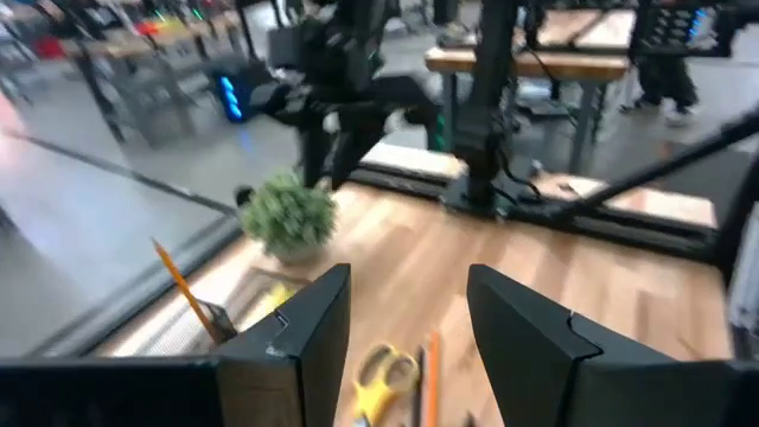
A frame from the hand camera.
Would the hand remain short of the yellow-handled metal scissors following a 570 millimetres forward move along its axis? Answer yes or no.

No.

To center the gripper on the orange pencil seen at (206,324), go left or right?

Left.

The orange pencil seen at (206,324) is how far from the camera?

456 millimetres.

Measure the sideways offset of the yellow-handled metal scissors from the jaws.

Left 7 millimetres.

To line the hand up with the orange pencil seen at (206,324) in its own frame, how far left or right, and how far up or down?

Left 221 millimetres, down 221 millimetres.

